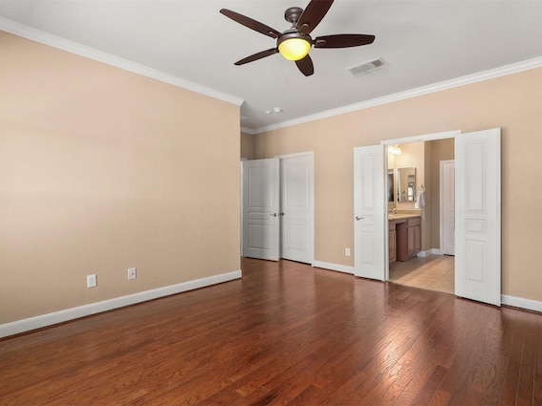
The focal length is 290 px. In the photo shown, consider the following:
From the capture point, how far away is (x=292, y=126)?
5881mm

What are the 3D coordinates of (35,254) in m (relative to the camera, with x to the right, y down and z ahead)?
(-2.30, 0.51, 2.93)

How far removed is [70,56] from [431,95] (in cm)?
452

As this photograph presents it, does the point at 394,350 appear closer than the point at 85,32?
Yes

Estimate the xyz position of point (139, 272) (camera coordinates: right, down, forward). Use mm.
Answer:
(-1629, 865, 3656)

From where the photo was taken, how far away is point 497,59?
323 centimetres

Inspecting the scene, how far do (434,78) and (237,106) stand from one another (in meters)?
2.89

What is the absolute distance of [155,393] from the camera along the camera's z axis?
1.95 m

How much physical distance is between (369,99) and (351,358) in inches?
152

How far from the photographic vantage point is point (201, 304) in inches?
141

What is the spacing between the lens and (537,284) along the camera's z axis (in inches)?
126

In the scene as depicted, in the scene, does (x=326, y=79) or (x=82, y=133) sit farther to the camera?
(x=326, y=79)

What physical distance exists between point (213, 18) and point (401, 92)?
9.78 ft

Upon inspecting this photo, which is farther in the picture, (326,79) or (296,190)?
(296,190)

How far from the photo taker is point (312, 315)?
3.16 metres

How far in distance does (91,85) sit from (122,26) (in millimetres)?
853

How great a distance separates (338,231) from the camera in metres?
5.14

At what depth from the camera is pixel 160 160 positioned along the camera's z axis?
383cm

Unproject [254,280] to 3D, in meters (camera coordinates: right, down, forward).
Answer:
(-0.25, 1.23, 4.60)

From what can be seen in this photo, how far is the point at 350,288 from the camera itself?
4.11 metres

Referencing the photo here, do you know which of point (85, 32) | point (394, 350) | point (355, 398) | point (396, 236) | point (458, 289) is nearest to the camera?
point (355, 398)

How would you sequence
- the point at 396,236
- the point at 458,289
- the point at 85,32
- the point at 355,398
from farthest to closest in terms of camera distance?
the point at 396,236 > the point at 458,289 > the point at 85,32 > the point at 355,398

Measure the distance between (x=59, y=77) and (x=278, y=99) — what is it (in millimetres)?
2809
